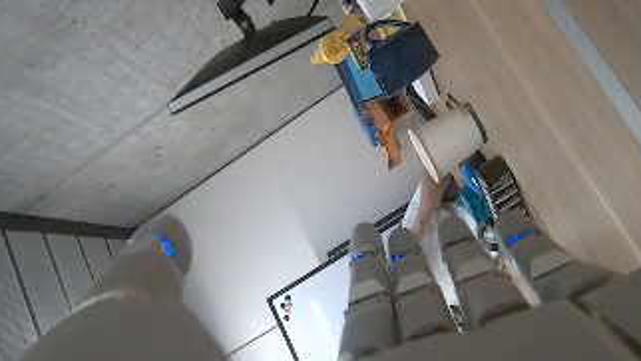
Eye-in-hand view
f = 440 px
The estimated depth of pixel column 2, row 106 from the camera is 1.38 m.
Checking pixel column 56, row 74 against pixel column 602, row 172, the farther from the camera turns out to be pixel column 56, row 74.
The z-distance from the camera to pixel column 227, row 334 is 2.38 m.
The Euclidean distance from pixel column 602, row 172 to pixel column 562, row 72 measures 0.07 m.
From where the picture was taken, pixel column 172, row 42 is about 1.55 m away.
Weighing pixel column 379, row 62 against pixel column 562, row 72 for camera distance, the nearer is pixel column 562, row 72.
As the crow flies, pixel column 2, row 106 to pixel column 379, row 62 is 1.26 m.
